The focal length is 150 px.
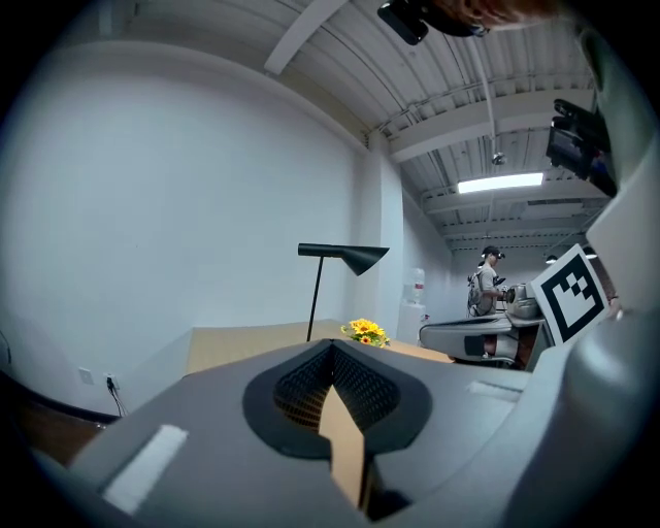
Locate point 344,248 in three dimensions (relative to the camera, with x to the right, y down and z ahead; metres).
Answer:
(0.050, -0.046, 0.520)

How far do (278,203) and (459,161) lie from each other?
283.4cm

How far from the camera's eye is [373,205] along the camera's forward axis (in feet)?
4.889

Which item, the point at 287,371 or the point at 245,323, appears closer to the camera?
the point at 287,371

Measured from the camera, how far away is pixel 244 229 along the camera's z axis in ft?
2.741

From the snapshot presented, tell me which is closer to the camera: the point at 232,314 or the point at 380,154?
the point at 232,314

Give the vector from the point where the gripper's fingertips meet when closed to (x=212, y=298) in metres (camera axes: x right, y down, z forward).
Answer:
(-0.636, 0.145, 0.595)

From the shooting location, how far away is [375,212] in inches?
57.60

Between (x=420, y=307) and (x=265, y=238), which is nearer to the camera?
(x=265, y=238)

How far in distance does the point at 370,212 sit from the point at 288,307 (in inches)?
46.34

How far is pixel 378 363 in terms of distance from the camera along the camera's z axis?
0.071 meters

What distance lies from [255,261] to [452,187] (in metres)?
3.653

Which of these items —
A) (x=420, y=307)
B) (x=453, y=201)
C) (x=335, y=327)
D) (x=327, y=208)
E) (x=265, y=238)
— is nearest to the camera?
(x=265, y=238)

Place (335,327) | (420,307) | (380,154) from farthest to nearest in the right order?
(420,307), (380,154), (335,327)

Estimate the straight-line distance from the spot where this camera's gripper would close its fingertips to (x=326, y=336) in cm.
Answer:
82.8

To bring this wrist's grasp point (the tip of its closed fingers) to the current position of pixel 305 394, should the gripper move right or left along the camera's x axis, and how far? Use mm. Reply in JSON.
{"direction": "left", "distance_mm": 22}

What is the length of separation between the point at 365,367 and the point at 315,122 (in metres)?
1.797

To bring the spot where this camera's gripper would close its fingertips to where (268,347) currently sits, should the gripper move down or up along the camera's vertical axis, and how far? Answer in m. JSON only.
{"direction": "down", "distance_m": 0.335}

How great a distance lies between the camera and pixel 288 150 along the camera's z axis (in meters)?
1.016

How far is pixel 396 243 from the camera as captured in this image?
1.602 meters

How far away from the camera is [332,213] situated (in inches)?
51.56

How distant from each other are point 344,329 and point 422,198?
3.508 metres

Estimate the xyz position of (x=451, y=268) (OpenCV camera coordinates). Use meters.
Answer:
(4.275, 0.247, 4.679)

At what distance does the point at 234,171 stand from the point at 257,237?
17.23 inches

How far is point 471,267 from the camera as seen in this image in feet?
13.724

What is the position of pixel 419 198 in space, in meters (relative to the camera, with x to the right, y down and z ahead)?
(1.864, -1.328, 2.865)

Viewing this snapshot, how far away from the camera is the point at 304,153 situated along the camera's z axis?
111.7cm
